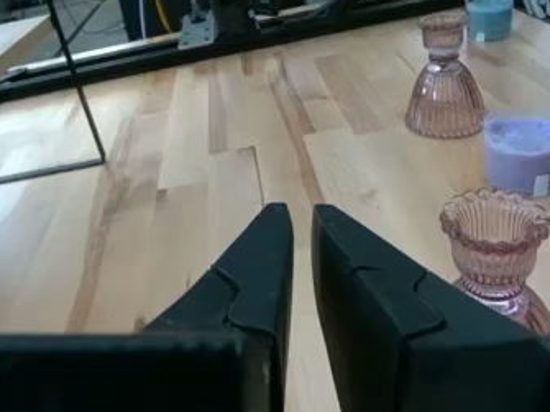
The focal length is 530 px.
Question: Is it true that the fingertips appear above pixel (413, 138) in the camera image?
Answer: no

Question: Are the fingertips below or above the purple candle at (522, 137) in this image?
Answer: below

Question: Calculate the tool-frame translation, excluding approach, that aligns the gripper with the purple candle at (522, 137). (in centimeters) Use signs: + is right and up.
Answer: [16.0, -6.2]

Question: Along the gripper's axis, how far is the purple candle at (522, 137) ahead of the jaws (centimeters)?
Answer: 21.9

